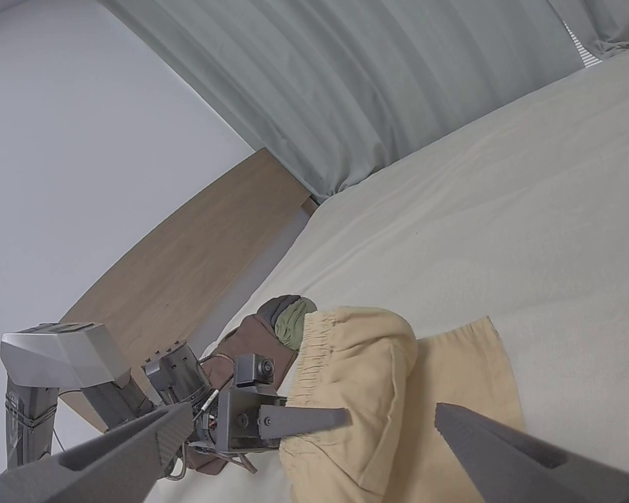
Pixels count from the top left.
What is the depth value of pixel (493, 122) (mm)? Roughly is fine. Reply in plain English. From the lens, pixel (493, 122) is about 735 millimeters away.
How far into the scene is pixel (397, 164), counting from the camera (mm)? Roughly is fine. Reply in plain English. Seen from the camera, pixel (397, 164) lies at a depth of 1131 millimeters.
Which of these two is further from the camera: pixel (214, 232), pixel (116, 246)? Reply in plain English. Of pixel (214, 232) and pixel (116, 246), the more remote from the camera is pixel (214, 232).
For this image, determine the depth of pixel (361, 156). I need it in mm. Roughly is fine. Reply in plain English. In camera coordinates, pixel (361, 156) has a depth of 1271 millimeters.
